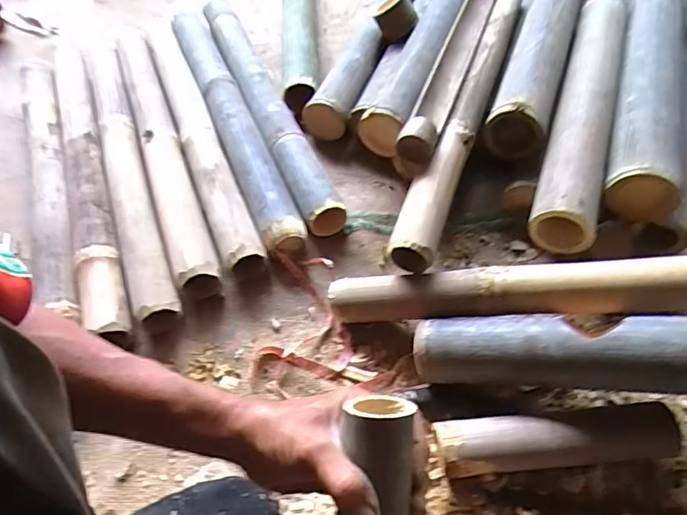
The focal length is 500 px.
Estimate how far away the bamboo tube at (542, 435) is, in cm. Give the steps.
Edge pixels: (436, 451), (679, 427)
Actual span ≈ 25.3 cm
Apparent span = sqrt((679 - 436)^2 + (451 - 427)^2) = 244 px
Distance = focal length * actual span / apparent span = 500 * 25.3 / 244 = 51.8 cm
